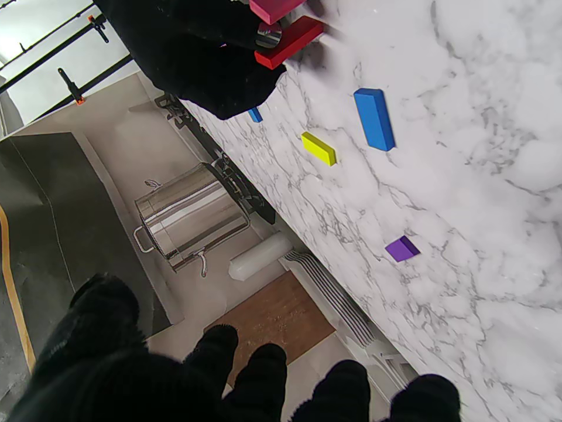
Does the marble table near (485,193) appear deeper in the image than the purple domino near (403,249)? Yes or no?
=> No
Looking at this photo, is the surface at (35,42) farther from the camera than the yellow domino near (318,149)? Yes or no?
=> Yes
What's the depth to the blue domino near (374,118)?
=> The camera is 22.6 cm from the blue domino near (374,118).
